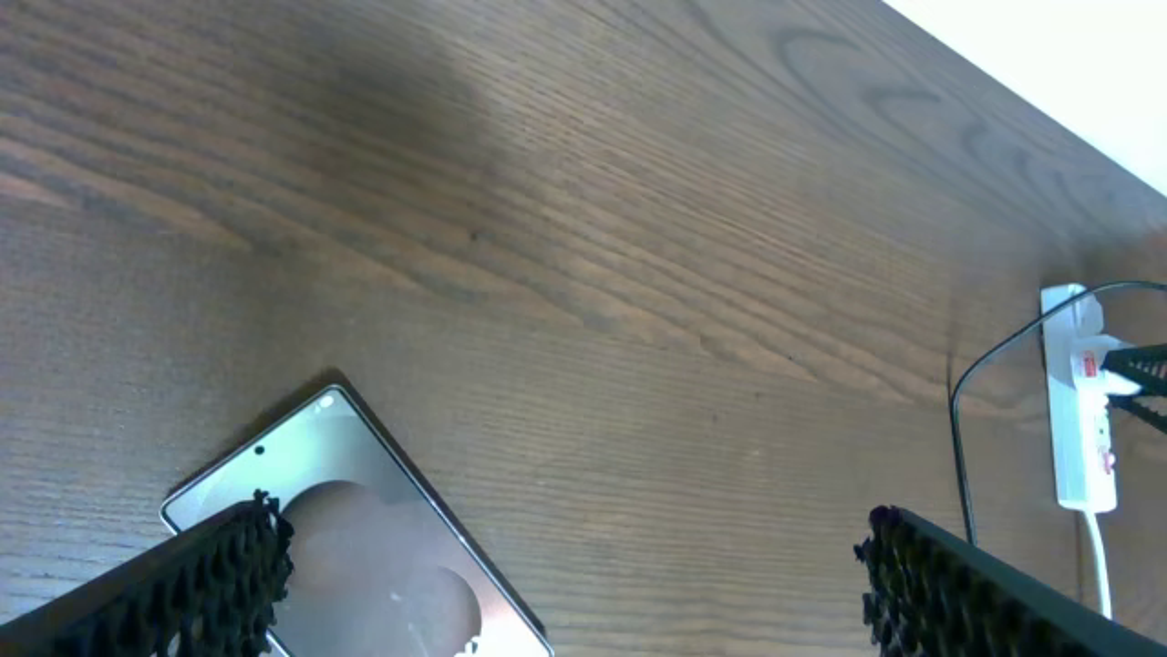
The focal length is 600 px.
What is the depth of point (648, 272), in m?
0.349
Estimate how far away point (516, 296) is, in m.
0.306
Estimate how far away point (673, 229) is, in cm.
36.4
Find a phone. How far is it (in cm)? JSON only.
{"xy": [398, 592], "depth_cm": 24.9}
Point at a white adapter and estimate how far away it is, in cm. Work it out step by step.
Location: (1080, 382)
Opposite edges: (1085, 298), (1103, 511)
Span in pixels = sqrt((1103 - 1085)**2 + (511 - 298)**2) = 214 px
Real span ~ 19.5 cm
Distance from the camera = focal length * real span / span in pixels = 600 * 19.5 / 214 = 54.7 cm
